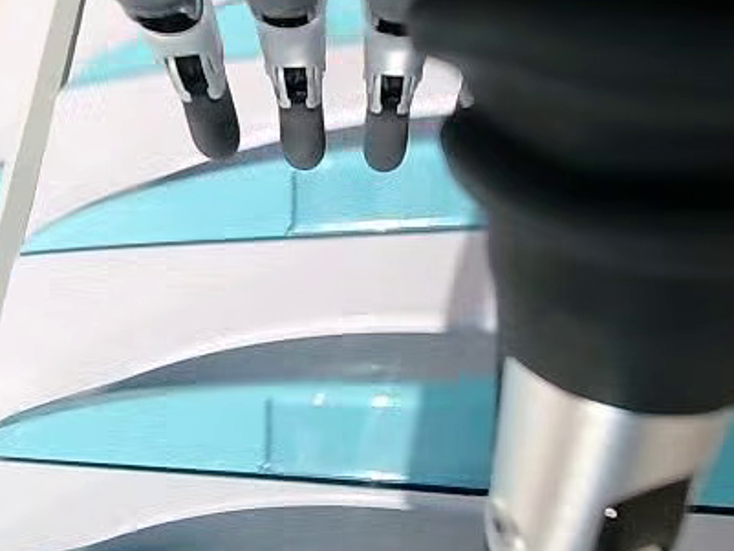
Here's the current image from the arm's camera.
What's the z-distance of the point at (129, 462) from the camera (centimeters)?
21.7 cm.
Work out how far the point at (259, 484) is from the camera's viewpoint. (in centimeters)
20.0 cm.
Work out which of the point at (385, 498) and the point at (26, 394) is closer to the camera.
The point at (385, 498).
For this image, determine the depth of the point at (317, 515). (in centimeters)
18.9 cm.
